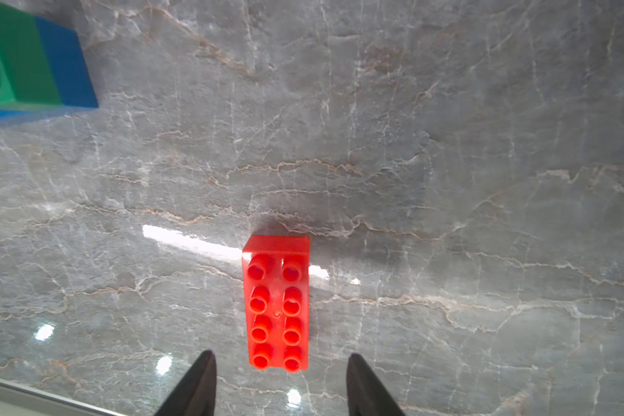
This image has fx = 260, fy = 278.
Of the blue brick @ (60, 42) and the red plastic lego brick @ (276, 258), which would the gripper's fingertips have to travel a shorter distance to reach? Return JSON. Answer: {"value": "red plastic lego brick"}
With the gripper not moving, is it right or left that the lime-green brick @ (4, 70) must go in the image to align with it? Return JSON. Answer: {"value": "right"}
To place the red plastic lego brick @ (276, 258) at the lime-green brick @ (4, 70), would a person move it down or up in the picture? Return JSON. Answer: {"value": "up"}
